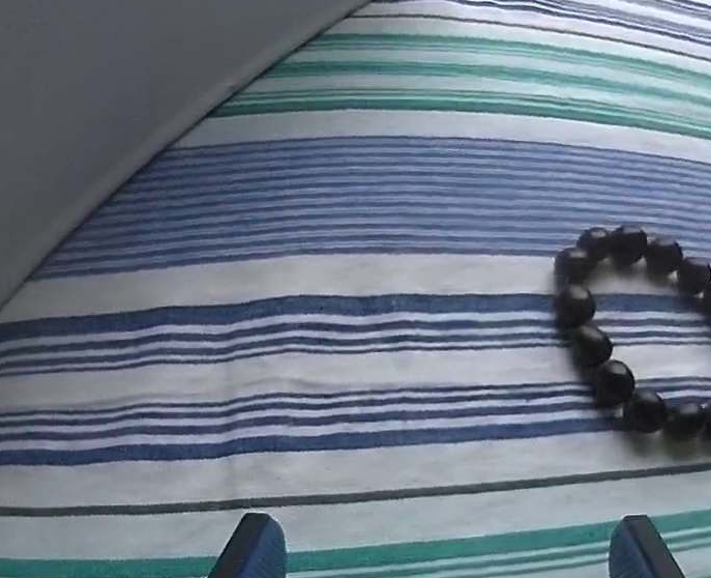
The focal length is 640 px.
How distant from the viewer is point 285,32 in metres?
0.240

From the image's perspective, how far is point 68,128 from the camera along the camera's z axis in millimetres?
175

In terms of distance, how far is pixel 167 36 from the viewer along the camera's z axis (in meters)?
0.189

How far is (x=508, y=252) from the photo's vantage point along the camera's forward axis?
7.99 inches

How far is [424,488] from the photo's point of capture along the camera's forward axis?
0.530 ft

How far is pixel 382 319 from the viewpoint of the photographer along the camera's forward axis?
18.8cm

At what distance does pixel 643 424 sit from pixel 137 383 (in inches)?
5.74

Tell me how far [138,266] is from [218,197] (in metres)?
0.036

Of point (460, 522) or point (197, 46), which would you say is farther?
point (197, 46)

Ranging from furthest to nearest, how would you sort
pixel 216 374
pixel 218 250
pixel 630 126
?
pixel 630 126
pixel 218 250
pixel 216 374

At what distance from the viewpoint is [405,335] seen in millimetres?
185

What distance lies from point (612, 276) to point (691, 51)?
0.165 m

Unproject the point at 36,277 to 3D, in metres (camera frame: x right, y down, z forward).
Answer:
(-0.105, -0.006, 0.192)

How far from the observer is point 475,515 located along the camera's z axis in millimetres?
158

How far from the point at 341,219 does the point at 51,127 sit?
9.6 centimetres

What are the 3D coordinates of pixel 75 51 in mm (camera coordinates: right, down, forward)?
(-80, -68, 160)

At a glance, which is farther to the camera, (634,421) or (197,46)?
(197,46)
